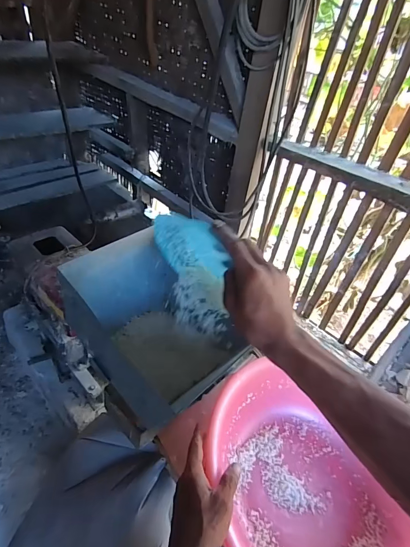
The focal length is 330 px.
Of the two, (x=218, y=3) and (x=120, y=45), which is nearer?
(x=218, y=3)

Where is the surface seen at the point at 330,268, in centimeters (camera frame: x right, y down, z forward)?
(43.6, -1.8, 117.1)

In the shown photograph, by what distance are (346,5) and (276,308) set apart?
0.826 m

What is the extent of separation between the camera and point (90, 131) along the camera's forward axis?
1.553 meters

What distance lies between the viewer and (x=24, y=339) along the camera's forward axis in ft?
4.918

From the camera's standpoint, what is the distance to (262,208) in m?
1.235

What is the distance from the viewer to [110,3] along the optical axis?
1.265 meters

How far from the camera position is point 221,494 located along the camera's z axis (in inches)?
14.66

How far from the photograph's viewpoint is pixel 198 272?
492 mm

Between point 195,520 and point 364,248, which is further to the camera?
point 364,248

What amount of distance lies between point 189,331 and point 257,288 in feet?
0.648

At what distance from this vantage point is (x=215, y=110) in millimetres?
1134

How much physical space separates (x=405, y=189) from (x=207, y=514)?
83.6cm

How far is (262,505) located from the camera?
490 mm

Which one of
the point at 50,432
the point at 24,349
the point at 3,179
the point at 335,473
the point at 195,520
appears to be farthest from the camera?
the point at 3,179

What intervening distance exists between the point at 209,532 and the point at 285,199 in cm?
100.7

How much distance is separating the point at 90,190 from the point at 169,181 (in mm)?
500

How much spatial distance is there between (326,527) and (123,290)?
478 millimetres

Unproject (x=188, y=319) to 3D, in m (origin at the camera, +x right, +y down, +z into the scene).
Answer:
(-0.028, 0.071, 0.511)

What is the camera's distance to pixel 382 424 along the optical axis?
0.951 feet

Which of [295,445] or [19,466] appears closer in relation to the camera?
[295,445]

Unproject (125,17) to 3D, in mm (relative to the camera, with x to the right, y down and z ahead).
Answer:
(-315, -1001, 1259)

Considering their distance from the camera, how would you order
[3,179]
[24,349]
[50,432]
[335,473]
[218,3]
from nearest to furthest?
[335,473], [218,3], [50,432], [24,349], [3,179]
